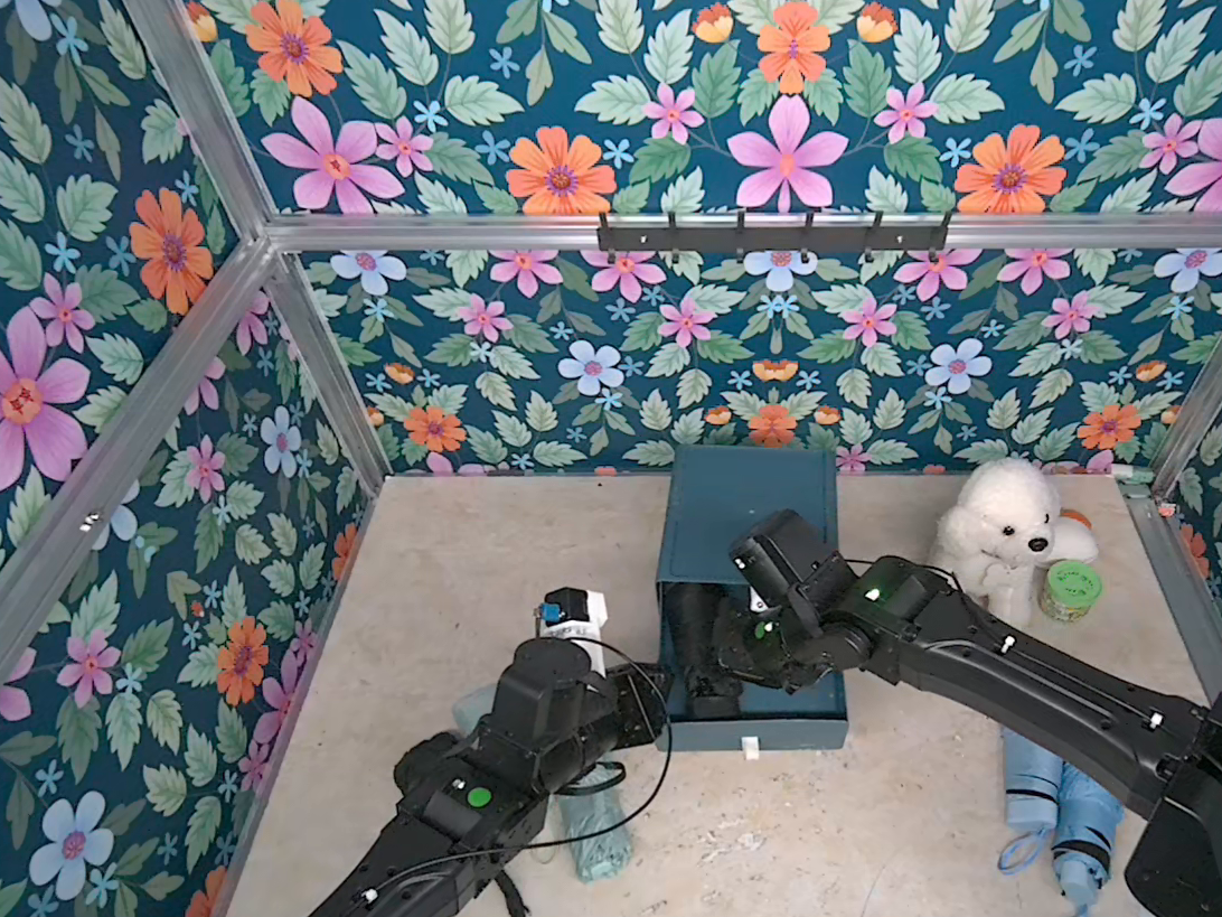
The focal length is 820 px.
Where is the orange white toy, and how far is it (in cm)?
(1074, 540), 109.3 cm
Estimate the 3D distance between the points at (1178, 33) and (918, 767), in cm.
79.9
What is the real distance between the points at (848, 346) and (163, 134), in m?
0.788
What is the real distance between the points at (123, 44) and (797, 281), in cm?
70.9
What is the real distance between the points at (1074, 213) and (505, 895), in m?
0.978
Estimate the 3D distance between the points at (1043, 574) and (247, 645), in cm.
97.8
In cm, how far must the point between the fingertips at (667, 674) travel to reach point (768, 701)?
11.2
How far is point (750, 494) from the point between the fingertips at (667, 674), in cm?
22.7
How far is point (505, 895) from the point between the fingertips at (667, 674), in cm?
28.9
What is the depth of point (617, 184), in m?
0.917
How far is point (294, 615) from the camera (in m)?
1.065
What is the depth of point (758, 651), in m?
0.704
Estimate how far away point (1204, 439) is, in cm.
116.9
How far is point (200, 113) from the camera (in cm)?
83.1
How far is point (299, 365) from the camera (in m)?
1.062
